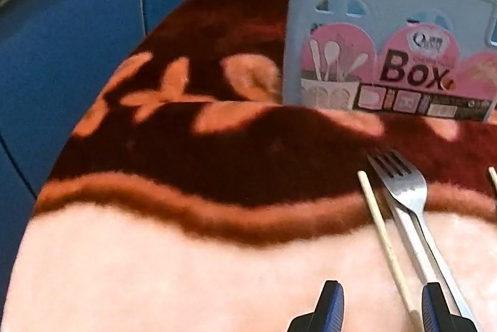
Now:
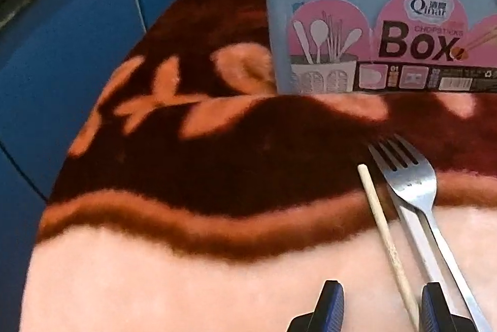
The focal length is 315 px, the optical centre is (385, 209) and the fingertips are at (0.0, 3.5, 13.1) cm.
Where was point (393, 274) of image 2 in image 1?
[389, 265]
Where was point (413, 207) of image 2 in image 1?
[407, 209]
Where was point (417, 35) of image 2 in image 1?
[414, 65]
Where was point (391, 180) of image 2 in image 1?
[389, 185]
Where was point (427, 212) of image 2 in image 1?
[418, 215]
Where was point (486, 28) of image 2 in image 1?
[473, 63]
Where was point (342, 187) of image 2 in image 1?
[344, 189]
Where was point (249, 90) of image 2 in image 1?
[254, 98]
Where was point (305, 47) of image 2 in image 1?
[317, 65]
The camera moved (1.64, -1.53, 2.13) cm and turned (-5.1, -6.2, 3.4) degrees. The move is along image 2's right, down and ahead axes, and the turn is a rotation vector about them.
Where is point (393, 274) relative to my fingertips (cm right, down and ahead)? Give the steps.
In image 1: (389, 265)
Lens distortion: small
Corrected for the turn = (389, 265) rotated by (5.1, 6.2, -3.4) degrees = (426, 235)
Disparity in y = 235 - 274 = -39 px
Pixels from centre = 235 - 209 = 26 px
Depth = (focal length × move down - pixels from centre × move ahead) / disparity = (315 × (-1.53) - 26 × 2.13) / (-39) = (-481.95 - 55.38) / (-39) = -537.33 / (-39) = 13.8 cm
Right of the camera = (x - centre x) × depth / focal length = (393 - 385) × 13.8 / 315 = 0.4 cm
Down from the camera = (y - centre y) × depth / focal length = (274 - 209) × 13.8 / 315 = 2.8 cm
Offset = (right, down, depth) - fingertips = (0.4, 2.8, 13.8) - (0.0, 3.5, 13.1) = (0.4, -0.7, 0.7) cm
Between the fingers? maybe
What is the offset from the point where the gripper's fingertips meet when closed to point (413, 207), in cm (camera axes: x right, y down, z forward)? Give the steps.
In image 1: (407, 209)
Lens distortion: small
Corrected for the turn = (407, 209) rotated by (5.1, 6.2, -3.4) degrees = (441, 178)
Disparity in y = 178 - 207 = -29 px
Pixels from centre = 178 - 209 = -31 px
Depth = (focal length × move down - pixels from centre × move ahead) / disparity = (315 × (-1.53) - (-31) × 2.13) / (-29) = (-481.95 - (-66.03)) / (-29) = -415.92 / (-29) = 14.3 cm
Right of the camera = (x - centre x) × depth / focal length = (413 - 385) × 14.3 / 315 = 1.3 cm
Down from the camera = (y - centre y) × depth / focal length = (207 - 209) × 14.3 / 315 = -0.1 cm
Offset = (right, down, depth) - fingertips = (1.3, -0.1, 14.3) - (0.0, 3.5, 13.1) = (1.3, -3.6, 1.2) cm
Between the fingers? no
